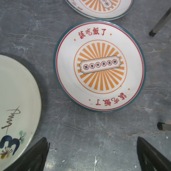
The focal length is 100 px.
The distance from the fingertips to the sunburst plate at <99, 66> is 15.8 centimeters.
